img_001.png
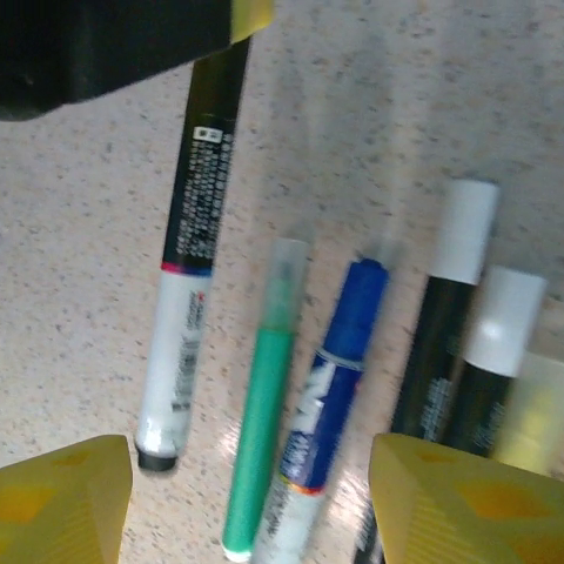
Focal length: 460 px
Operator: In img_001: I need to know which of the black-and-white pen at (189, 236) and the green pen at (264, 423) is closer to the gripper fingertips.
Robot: The black-and-white pen
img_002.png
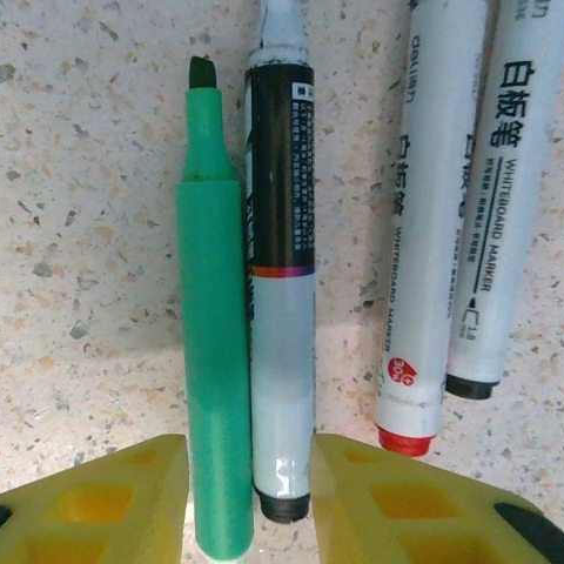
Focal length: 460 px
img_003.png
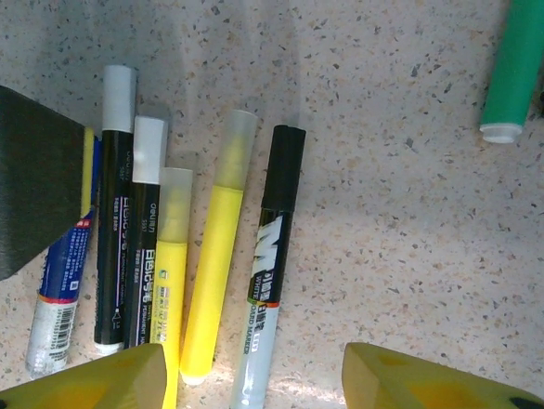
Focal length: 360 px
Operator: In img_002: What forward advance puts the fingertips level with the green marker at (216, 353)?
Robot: 0.019 meters
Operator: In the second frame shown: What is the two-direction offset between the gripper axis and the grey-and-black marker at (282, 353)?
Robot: Right: 0.008 meters, then up: 0.012 meters
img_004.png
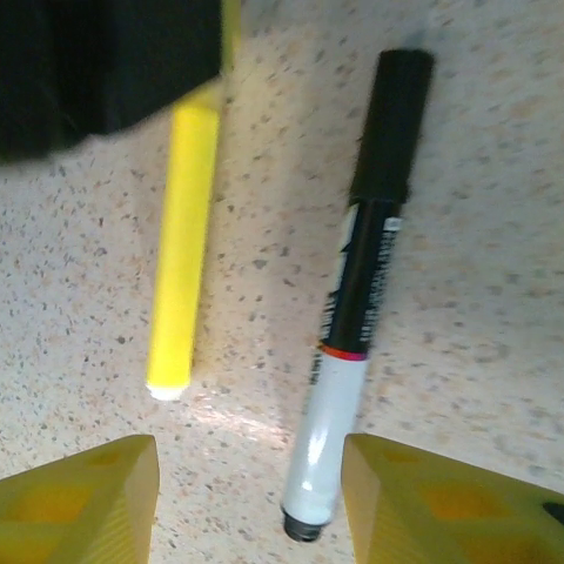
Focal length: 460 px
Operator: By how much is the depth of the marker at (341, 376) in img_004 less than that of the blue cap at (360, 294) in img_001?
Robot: 0.027 meters
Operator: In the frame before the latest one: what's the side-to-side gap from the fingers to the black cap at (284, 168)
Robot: Right: 0.014 meters
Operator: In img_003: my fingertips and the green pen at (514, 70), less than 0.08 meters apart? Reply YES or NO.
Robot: NO
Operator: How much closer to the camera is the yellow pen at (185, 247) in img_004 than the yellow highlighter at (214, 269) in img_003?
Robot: 0.023 meters
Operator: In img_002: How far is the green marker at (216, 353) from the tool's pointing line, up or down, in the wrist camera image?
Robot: Up: 0.013 meters
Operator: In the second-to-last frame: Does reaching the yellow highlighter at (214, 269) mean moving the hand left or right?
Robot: Left
